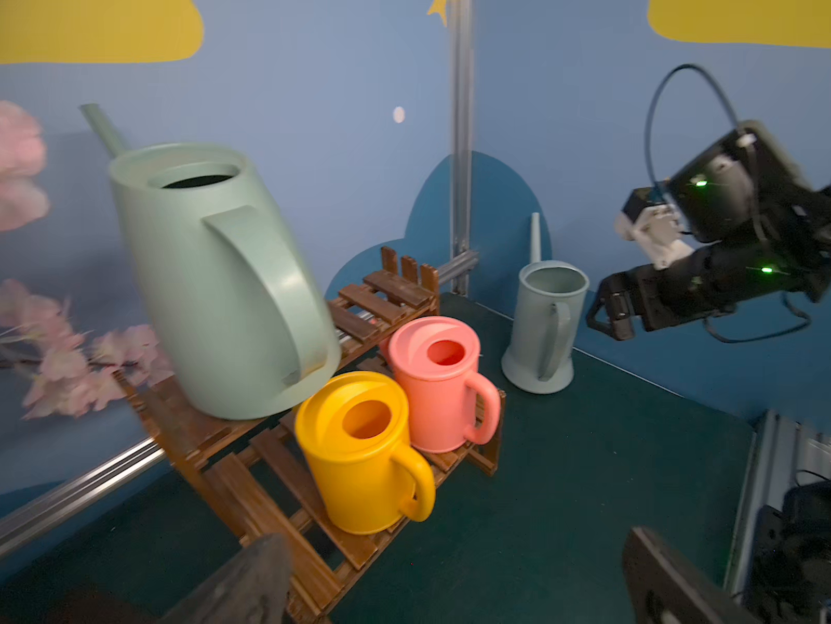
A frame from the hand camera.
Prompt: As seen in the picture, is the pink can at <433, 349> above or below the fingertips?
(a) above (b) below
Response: a

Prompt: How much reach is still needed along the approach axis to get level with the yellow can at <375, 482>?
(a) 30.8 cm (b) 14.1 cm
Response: b

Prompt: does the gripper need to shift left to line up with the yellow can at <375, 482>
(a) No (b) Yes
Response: b

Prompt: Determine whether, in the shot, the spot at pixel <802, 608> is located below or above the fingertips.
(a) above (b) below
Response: b

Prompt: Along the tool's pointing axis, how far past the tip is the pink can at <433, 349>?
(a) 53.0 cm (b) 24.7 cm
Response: b

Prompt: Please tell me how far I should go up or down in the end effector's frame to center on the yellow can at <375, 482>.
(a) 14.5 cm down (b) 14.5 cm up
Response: a

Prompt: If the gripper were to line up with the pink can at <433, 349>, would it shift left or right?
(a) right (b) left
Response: b

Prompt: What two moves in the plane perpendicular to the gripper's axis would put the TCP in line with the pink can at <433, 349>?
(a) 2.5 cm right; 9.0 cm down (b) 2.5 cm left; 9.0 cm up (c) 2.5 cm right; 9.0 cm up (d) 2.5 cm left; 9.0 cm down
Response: d

